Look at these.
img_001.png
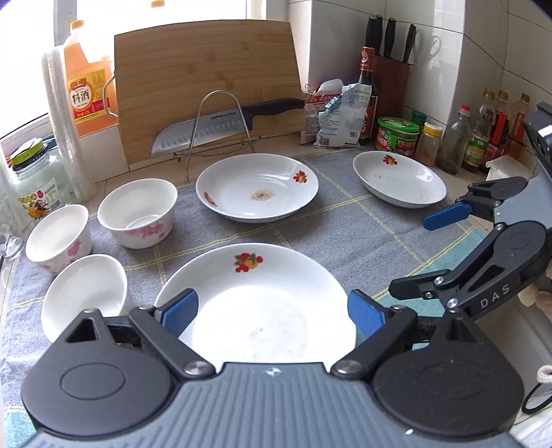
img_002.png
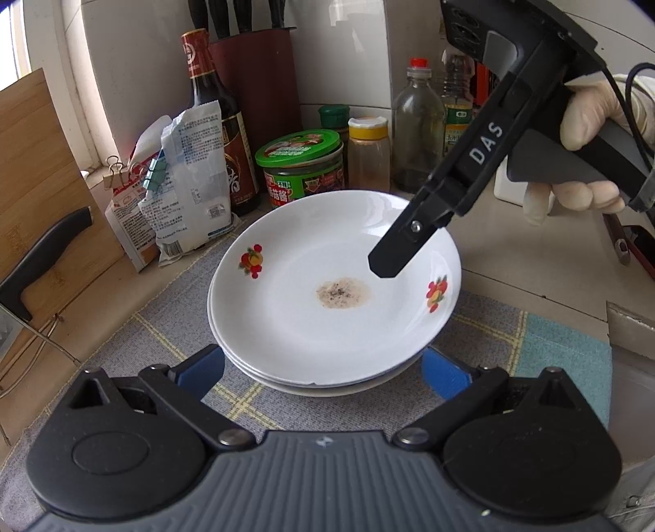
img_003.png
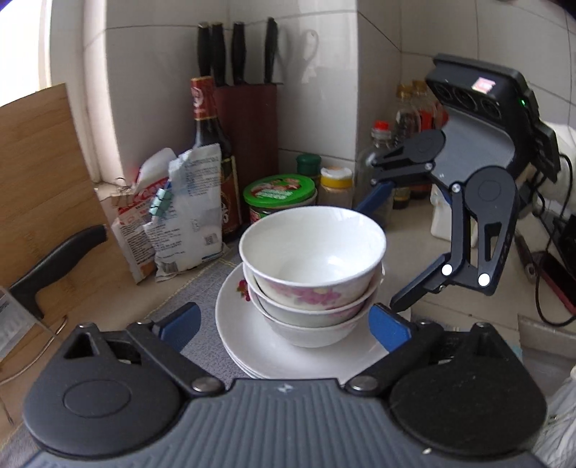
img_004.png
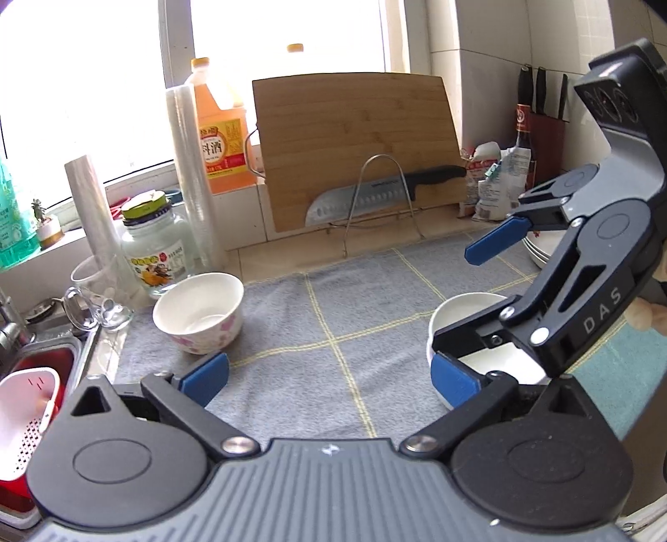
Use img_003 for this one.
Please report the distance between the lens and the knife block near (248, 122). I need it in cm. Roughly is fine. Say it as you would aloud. thirty-seven centimetres
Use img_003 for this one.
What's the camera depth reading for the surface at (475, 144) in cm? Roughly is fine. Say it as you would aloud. fifteen centimetres
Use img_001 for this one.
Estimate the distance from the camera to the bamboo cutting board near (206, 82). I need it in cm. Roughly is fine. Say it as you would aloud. thirty-eight centimetres
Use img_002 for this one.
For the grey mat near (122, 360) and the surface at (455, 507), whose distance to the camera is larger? the grey mat near (122, 360)
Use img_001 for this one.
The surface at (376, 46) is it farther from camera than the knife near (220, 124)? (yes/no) yes
